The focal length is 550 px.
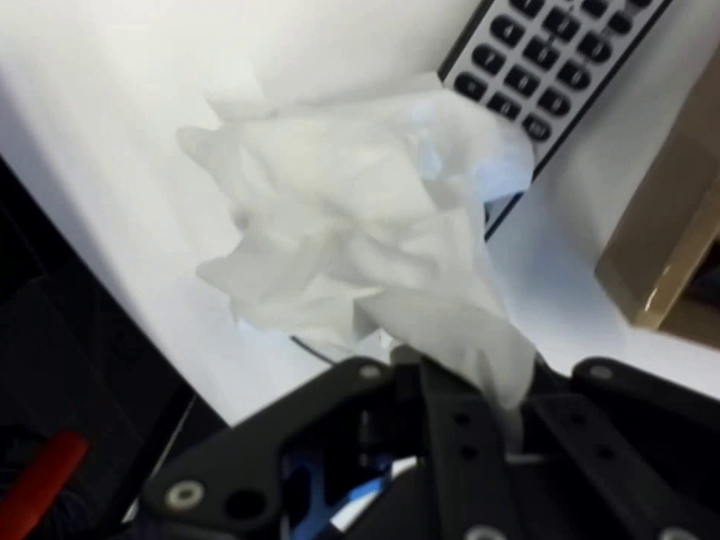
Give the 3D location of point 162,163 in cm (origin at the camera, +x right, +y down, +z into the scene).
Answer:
(-8.2, -4.4, 22.5)

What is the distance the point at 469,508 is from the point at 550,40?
0.160 m

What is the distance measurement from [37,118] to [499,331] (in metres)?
0.200

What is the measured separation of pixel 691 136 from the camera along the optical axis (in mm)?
198

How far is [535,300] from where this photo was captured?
0.248 m

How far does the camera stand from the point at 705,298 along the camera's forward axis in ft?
0.774

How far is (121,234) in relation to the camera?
0.785 feet

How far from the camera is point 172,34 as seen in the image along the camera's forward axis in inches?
8.01

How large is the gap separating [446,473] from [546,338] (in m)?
0.189

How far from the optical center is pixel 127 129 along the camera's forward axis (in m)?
0.219

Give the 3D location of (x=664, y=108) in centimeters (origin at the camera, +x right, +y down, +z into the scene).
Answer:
(11.4, -6.0, 20.9)

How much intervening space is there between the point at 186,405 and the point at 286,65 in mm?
212

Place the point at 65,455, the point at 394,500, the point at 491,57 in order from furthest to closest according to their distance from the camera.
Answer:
the point at 65,455 > the point at 491,57 > the point at 394,500

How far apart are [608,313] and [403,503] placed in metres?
0.195

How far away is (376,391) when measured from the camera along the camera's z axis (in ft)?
0.376

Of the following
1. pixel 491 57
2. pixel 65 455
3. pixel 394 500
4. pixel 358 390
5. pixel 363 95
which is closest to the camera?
pixel 394 500

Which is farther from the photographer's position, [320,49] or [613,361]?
[320,49]

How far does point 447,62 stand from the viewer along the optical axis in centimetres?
19.4

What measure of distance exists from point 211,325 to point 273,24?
0.444ft

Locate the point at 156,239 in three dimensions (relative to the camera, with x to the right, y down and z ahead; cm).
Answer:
(-9.0, -1.3, 24.0)

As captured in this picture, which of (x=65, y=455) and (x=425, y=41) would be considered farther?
(x=65, y=455)

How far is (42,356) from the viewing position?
1204 mm

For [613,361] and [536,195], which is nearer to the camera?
[613,361]
